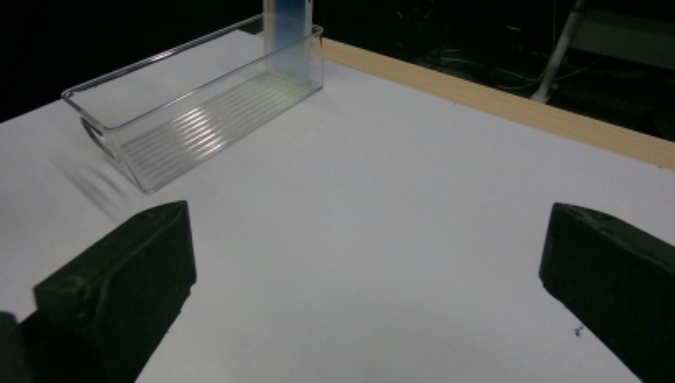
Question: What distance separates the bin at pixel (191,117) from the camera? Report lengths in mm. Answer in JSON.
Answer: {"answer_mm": 414}

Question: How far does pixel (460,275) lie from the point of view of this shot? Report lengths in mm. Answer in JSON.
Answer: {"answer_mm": 259}

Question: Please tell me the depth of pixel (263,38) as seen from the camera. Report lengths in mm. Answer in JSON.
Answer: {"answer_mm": 473}

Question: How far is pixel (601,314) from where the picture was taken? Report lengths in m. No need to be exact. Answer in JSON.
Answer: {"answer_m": 0.07}

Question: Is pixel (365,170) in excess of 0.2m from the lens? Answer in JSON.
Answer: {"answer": true}

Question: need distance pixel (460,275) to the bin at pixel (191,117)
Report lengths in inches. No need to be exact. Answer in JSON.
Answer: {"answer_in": 13}

